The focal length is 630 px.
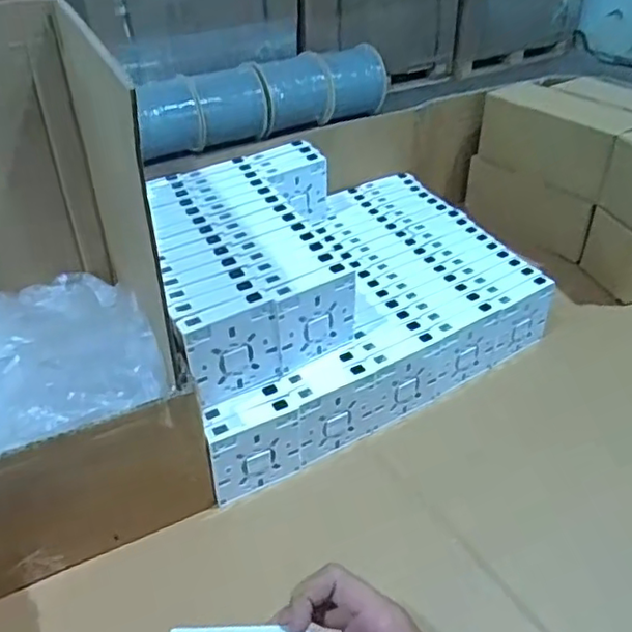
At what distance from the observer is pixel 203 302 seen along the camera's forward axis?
0.553 m

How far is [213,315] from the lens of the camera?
0.536 m

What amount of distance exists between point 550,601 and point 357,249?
43.1cm

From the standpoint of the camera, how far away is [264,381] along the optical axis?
592 mm

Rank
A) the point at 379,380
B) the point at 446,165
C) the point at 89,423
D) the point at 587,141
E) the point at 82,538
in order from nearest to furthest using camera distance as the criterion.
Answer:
1. the point at 89,423
2. the point at 82,538
3. the point at 379,380
4. the point at 587,141
5. the point at 446,165

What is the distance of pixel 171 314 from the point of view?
540 mm

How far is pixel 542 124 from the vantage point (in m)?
0.861

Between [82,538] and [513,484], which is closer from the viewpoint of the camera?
[82,538]

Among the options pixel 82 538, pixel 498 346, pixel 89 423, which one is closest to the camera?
pixel 89 423

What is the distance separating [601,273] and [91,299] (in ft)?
2.133

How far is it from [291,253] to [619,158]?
43.9 centimetres

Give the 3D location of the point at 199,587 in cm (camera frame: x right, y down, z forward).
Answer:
(-9.8, 22.8, 53.2)

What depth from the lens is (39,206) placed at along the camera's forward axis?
67.2 centimetres

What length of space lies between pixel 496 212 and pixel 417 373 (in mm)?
430

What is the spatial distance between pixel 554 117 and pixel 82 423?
0.703m

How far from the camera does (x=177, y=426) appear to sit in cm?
50.6

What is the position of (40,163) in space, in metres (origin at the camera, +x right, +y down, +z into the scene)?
(-0.282, -0.156, 0.649)

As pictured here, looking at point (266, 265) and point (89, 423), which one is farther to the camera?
point (266, 265)

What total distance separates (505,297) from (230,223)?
309 mm

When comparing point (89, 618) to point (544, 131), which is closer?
point (89, 618)

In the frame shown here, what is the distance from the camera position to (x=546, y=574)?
59.4cm

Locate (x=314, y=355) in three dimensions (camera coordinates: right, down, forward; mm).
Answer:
(-2, 39, 614)

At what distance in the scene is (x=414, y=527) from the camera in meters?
0.565
